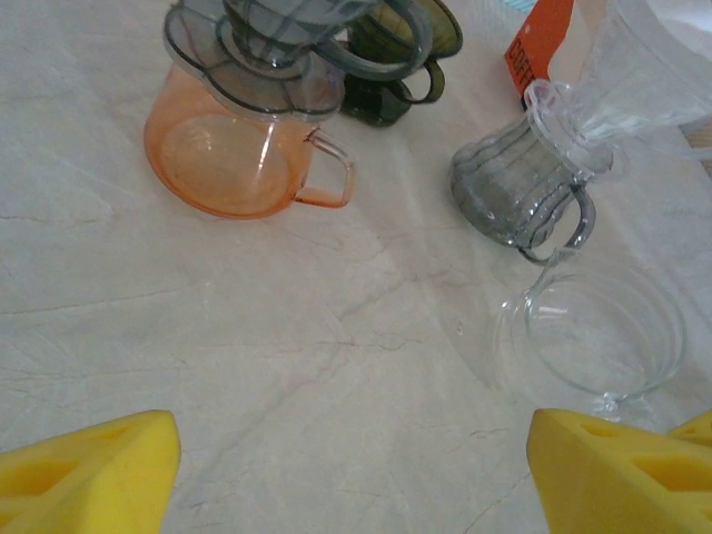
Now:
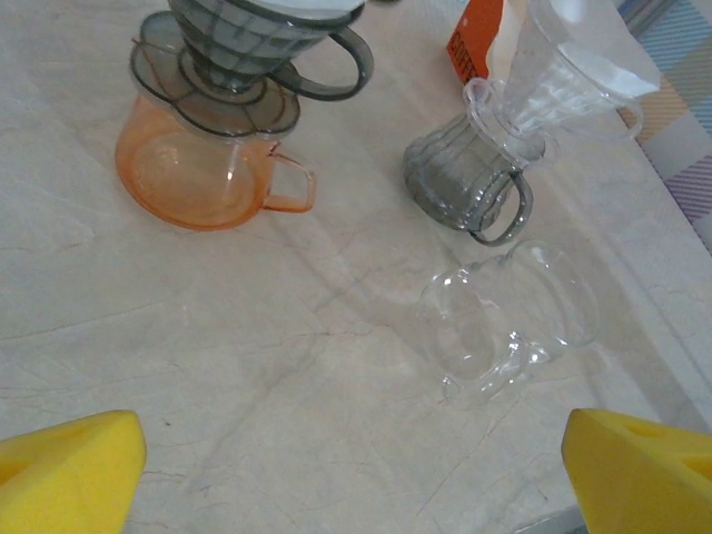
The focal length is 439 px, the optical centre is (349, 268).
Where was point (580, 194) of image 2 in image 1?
[640, 220]
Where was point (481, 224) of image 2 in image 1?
[531, 240]
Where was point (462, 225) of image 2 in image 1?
[510, 240]
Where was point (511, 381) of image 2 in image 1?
hidden
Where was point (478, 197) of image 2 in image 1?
[532, 210]
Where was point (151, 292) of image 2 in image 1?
[166, 279]
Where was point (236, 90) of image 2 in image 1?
[276, 64]
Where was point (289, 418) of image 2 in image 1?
[301, 435]
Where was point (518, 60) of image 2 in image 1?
[593, 58]
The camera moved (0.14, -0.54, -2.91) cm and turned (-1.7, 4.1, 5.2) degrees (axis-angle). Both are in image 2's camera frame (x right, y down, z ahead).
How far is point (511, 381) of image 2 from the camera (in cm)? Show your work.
Same point in image 1: hidden, so can't triangulate
Estimated depth ≈ 35.6 cm
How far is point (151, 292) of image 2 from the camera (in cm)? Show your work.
Same point in image 1: (166, 279)
Lens distortion: small
With the camera's turn undone = (166, 279) rotated by (1.7, -4.1, -5.2) degrees = (129, 285)
Parallax in x = 129 − 151 = -22 px
Pixels from centre = 129 − 349 = -220 px
Depth = (focal length × move right − pixels from centre × move ahead) ÷ parallax = (439 × 0.14 − (-220) × (-2.91)) ÷ (-22) = (61.46 − 640.2) ÷ (-22) = -578.74 ÷ (-22) = 26.3 cm
